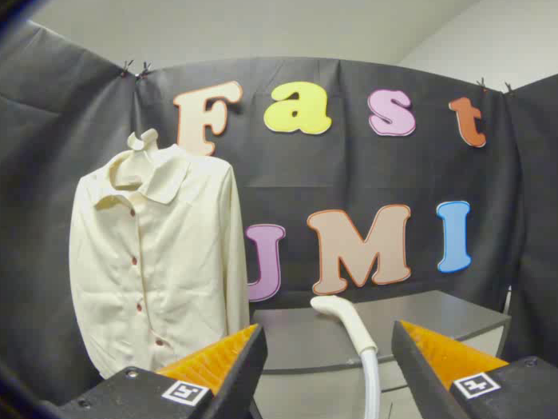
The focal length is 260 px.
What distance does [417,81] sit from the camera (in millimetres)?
836

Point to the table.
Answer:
(447, 314)

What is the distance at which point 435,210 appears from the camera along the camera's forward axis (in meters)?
0.772

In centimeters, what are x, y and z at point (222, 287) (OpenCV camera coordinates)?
(-10.4, 15.3, 42.7)

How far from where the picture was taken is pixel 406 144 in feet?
2.636

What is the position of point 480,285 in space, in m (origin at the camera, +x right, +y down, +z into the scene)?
(0.740, 0.334, 0.707)

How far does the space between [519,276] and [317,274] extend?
0.860 metres

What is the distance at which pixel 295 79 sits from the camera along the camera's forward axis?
2.809 feet

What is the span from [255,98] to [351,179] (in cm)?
48.1

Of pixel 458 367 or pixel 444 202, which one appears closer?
pixel 458 367

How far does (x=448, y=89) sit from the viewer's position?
82.8 centimetres

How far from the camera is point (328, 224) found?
785mm

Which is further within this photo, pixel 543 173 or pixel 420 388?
pixel 543 173

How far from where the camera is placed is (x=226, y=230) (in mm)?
460

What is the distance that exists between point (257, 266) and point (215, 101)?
26.96 inches

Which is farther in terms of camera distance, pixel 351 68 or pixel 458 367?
pixel 351 68

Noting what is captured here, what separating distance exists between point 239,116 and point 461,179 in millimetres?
858

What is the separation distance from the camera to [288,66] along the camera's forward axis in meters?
0.865

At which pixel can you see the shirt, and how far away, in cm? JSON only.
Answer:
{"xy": [160, 259], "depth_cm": 41.8}
